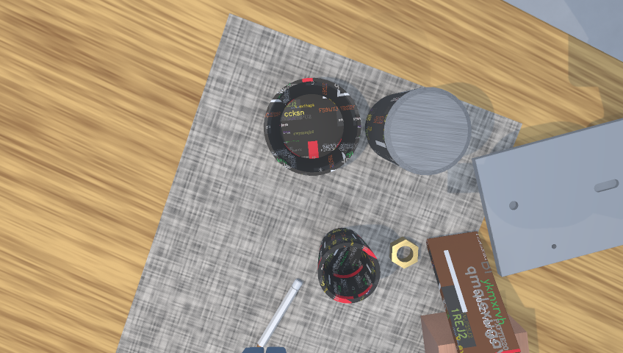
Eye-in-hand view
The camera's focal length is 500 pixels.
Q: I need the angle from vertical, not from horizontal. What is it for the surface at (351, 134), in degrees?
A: About 17 degrees.
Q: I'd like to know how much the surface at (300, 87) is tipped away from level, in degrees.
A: About 73 degrees.
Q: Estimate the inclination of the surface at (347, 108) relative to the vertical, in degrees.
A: About 18 degrees.
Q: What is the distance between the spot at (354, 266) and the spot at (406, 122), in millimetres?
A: About 184 millimetres.
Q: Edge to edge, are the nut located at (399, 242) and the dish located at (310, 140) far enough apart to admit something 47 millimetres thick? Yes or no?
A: Yes.
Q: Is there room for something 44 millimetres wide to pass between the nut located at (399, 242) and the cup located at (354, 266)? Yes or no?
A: No.
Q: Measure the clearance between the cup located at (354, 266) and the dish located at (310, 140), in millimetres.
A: About 58 millimetres.
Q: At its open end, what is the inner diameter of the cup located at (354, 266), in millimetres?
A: About 46 millimetres.
